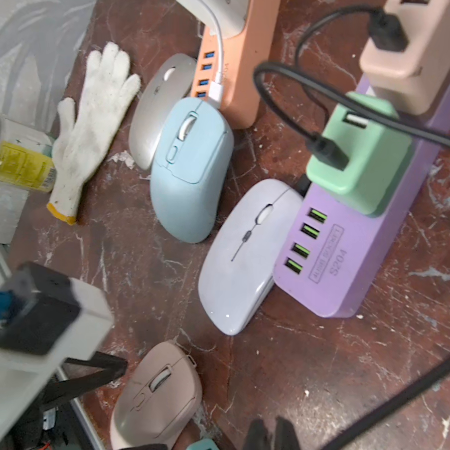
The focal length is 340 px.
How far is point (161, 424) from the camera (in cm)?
25.0
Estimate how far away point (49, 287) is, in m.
0.165
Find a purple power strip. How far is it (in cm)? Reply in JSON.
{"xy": [351, 245], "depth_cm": 18.5}
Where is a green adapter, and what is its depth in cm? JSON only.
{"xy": [375, 147], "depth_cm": 13.8}
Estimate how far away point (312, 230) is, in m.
0.203
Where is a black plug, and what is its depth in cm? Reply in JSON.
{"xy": [385, 28], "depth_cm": 12.8}
